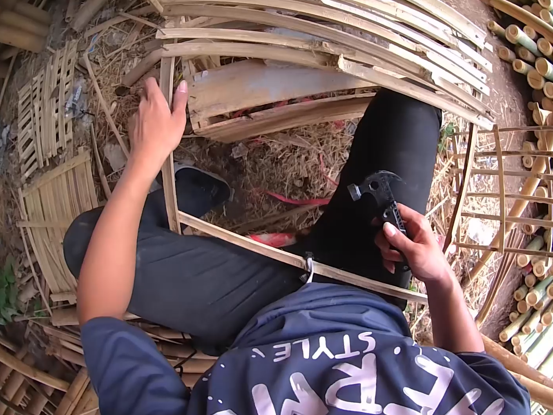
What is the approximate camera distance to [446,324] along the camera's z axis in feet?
0.91

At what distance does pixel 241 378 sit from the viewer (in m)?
0.23

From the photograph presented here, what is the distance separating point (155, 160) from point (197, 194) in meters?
0.29

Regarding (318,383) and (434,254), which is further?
(434,254)

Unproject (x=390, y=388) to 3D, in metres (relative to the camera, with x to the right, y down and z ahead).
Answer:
(0.104, 0.176, 0.163)

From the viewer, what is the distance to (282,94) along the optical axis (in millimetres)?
376

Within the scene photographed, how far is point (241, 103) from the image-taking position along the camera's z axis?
379 millimetres

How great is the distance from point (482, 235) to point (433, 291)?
2.871 ft

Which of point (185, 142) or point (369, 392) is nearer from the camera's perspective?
point (369, 392)

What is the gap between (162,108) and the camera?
11.67 inches

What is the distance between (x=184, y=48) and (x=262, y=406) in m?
0.44

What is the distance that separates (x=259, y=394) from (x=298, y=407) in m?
0.04

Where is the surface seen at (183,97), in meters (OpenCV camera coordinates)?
(-0.141, -0.162, 0.312)

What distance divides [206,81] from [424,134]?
36.5 centimetres

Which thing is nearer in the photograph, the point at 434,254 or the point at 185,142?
the point at 434,254

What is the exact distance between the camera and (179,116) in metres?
0.31

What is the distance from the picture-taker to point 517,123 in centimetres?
73.2

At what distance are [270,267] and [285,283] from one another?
0.135 ft

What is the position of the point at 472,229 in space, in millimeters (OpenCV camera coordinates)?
(861, 99, 806)

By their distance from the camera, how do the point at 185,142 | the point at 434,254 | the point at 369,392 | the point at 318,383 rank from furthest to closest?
1. the point at 185,142
2. the point at 434,254
3. the point at 318,383
4. the point at 369,392

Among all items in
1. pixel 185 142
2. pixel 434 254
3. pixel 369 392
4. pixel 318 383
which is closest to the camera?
pixel 369 392

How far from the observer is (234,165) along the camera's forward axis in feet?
2.39

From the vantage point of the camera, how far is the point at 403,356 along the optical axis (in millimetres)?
197
